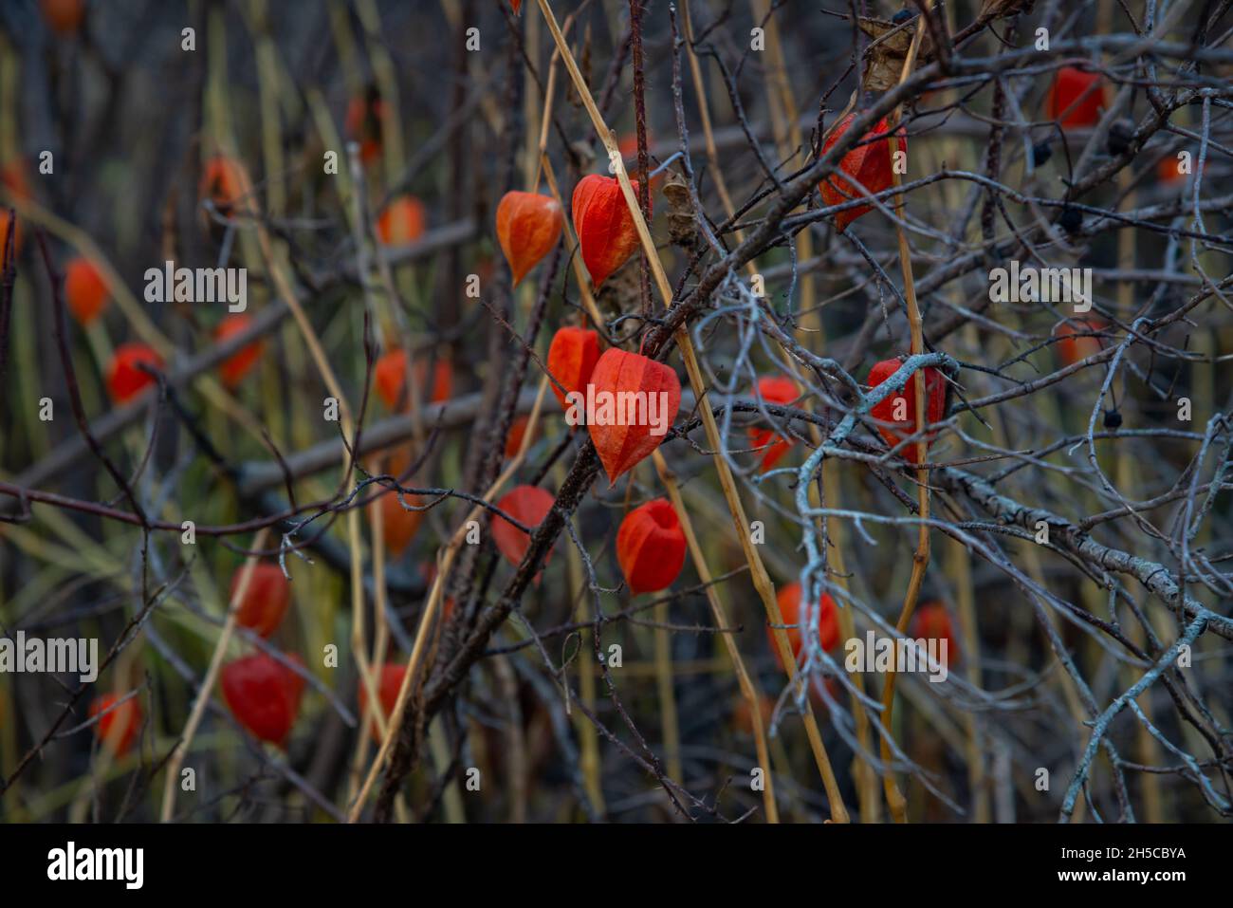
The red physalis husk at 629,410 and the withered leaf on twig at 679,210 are 9.9 cm apart.
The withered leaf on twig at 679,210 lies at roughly 60.5 cm from the camera.
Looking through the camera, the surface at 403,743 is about 73.6 cm away.
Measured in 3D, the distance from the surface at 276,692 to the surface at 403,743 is 10.7 cm.
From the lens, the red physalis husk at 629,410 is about 55.8 cm away.
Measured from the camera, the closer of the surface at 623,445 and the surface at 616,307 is the surface at 623,445.
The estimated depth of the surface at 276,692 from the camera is 80.5 cm.
